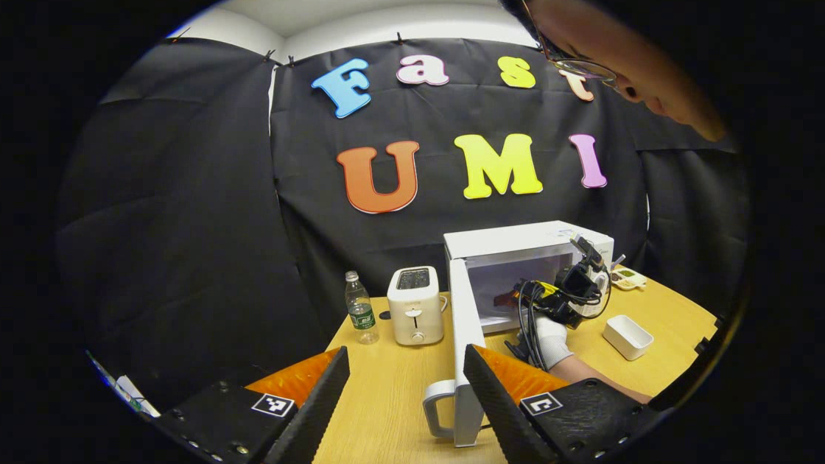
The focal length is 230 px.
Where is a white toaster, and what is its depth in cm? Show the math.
Position in the image: (415, 308)
Edges: (390, 310), (440, 301)
Size in the image = sqrt((440 - 390)^2 + (310 - 301)^2) = 51 px
Real size: about 11.3 cm
Depth = focal length * real size / size in the image = 230 * 11.3 / 51 = 51.0 cm
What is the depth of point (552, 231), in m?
0.56
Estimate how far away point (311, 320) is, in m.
0.86
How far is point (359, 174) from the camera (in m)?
0.81
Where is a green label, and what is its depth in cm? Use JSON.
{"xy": [363, 321], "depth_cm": 52.6}
